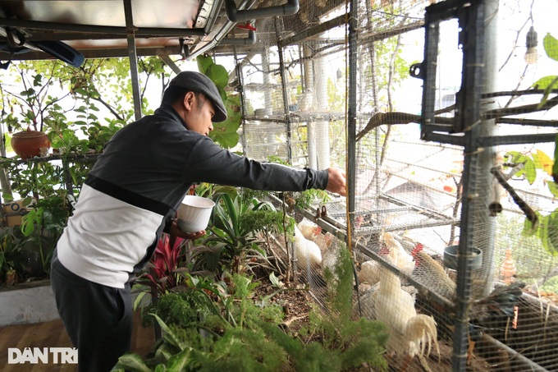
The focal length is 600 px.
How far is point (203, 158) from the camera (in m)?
2.245
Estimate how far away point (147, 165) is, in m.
2.307
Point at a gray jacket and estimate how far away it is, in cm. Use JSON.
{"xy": [153, 192], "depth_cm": 236.6}
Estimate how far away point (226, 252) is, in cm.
312.5
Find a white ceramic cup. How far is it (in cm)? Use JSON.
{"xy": [194, 213], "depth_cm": 256.4}
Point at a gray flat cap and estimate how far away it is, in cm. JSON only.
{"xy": [203, 88], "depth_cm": 242.4}
